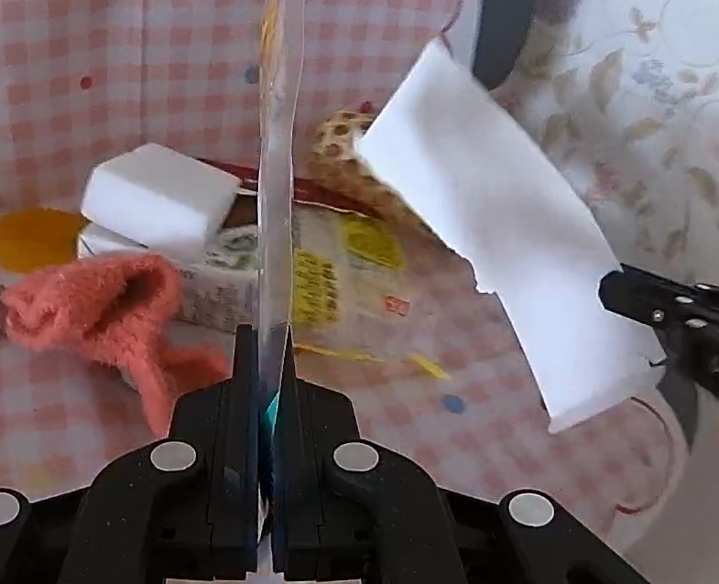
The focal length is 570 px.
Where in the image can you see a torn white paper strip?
(493,213)

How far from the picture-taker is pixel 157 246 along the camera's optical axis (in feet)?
0.908

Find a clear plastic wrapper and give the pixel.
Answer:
(284, 94)

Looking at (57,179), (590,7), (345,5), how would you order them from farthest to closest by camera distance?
(590,7) → (345,5) → (57,179)

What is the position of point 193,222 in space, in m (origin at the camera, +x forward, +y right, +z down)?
(0.271, -0.082, -0.034)

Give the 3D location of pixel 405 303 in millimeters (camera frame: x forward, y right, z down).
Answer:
(383, 31, 8)

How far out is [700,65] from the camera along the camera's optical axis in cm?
54.0

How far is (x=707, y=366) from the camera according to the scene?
0.552 ft

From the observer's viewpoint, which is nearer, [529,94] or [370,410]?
[370,410]

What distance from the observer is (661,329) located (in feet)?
0.666

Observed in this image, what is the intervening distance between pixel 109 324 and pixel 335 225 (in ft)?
0.661

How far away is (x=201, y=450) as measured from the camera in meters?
0.080

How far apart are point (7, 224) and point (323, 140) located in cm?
24.4

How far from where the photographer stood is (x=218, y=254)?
0.297 metres

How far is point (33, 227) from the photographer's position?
1.109 feet

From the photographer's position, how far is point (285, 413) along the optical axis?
0.306ft

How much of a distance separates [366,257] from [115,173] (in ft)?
0.580

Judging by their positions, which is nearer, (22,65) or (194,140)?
(22,65)

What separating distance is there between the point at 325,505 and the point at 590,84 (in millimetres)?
719
